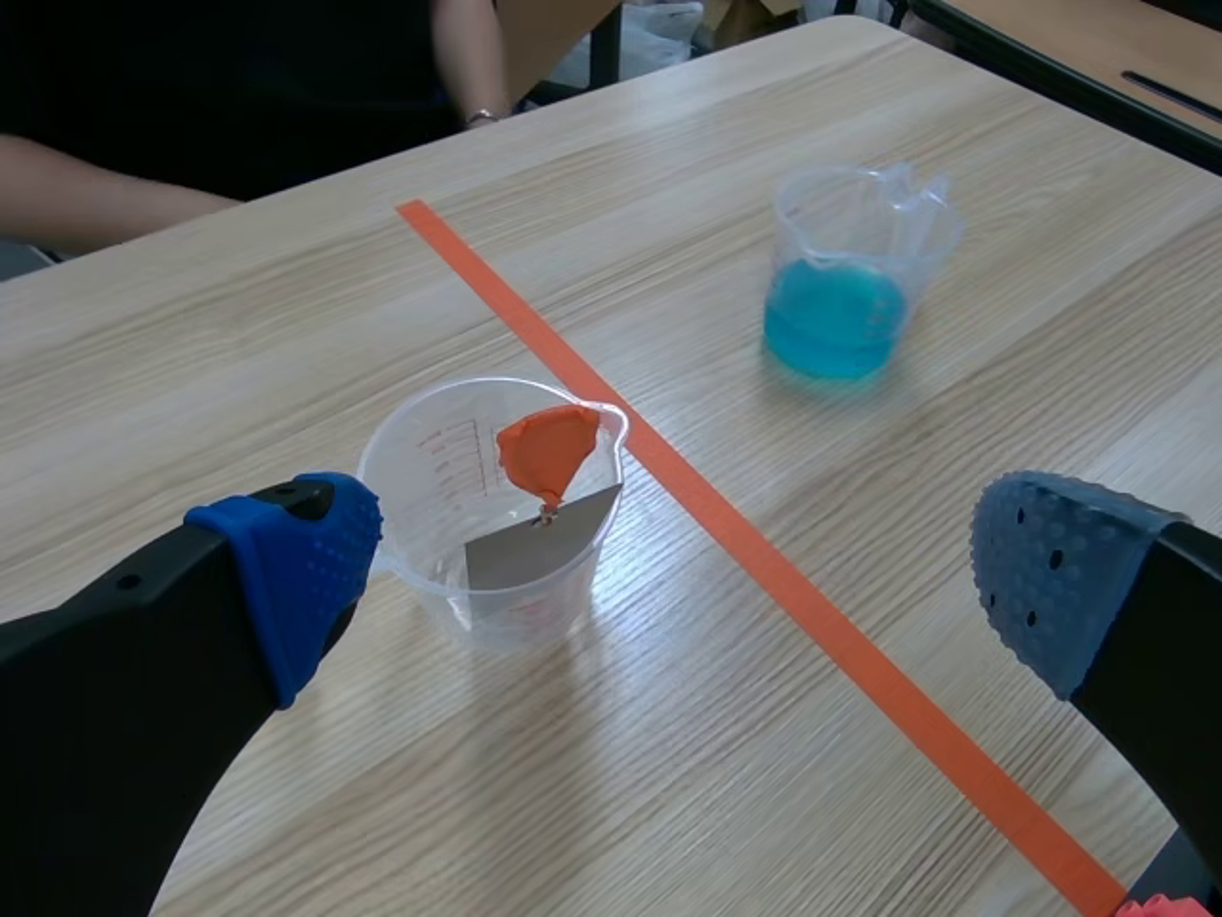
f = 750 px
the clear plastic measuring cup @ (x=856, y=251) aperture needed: 0.078 m
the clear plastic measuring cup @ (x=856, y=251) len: 0.112 m
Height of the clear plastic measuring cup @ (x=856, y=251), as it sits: 0.087 m
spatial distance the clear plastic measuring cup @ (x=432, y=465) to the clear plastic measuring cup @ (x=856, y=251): 0.279 m
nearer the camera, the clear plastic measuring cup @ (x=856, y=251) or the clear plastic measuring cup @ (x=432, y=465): The clear plastic measuring cup @ (x=432, y=465)
